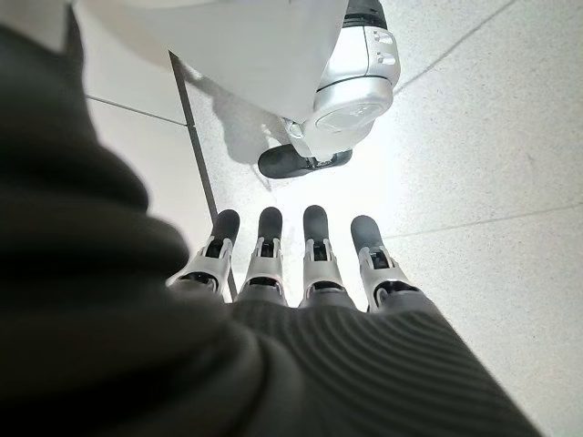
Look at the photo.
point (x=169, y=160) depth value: 43.1 cm.
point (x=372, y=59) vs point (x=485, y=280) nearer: Point (x=372, y=59).
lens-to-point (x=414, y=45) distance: 50.7 cm.
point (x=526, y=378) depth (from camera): 54.8 cm.
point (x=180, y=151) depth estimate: 47.9 cm.
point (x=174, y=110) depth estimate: 47.9 cm.
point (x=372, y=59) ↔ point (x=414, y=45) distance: 43.6 cm.
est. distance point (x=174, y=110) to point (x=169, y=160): 11.0 cm.
